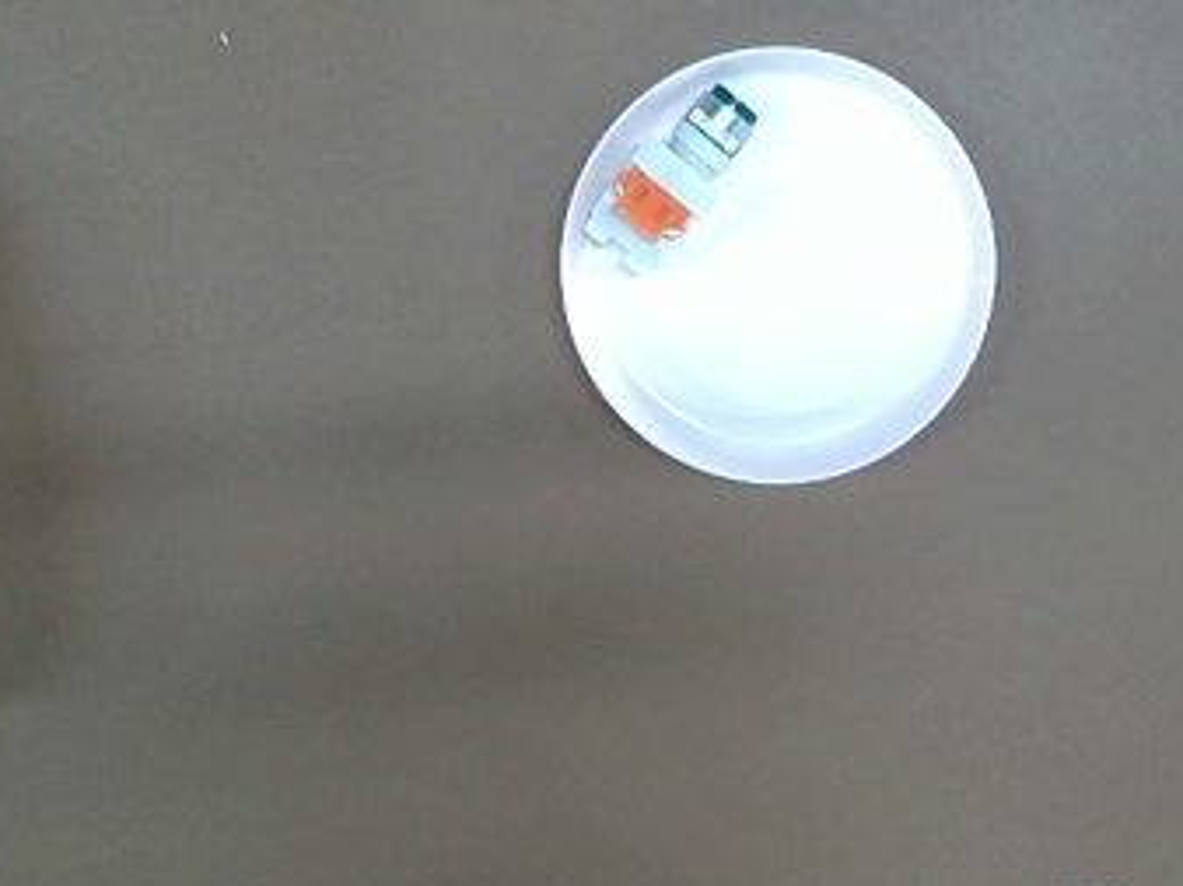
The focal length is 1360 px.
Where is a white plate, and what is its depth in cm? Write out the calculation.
Pixel: (806, 330)
Opposite edges: (625, 112), (932, 419)
Apparent size = sqrt((932 - 625)^2 + (419 - 112)^2) = 434 px
Real size ≈ 18.5 cm
Depth = focal length * real size / apparent size = 1360 * 18.5 / 434 = 58.0 cm
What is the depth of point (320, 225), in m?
0.589
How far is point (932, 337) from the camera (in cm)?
59.2
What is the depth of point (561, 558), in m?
0.610
